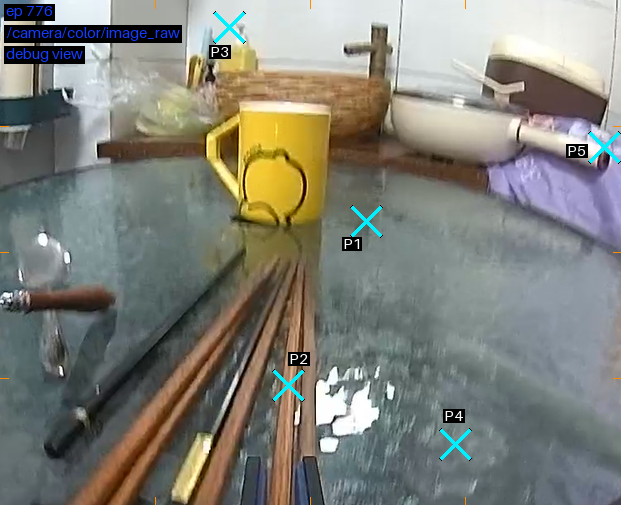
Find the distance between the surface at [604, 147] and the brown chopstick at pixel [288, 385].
819 mm
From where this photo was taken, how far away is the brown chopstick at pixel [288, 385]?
Roughly 220 mm.
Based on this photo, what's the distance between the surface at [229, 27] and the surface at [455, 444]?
About 1407 mm.
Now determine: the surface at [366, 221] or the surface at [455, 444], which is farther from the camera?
The surface at [366, 221], it's more distant.
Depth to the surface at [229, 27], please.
Depth: 1365 mm.
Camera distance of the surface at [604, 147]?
792 mm.
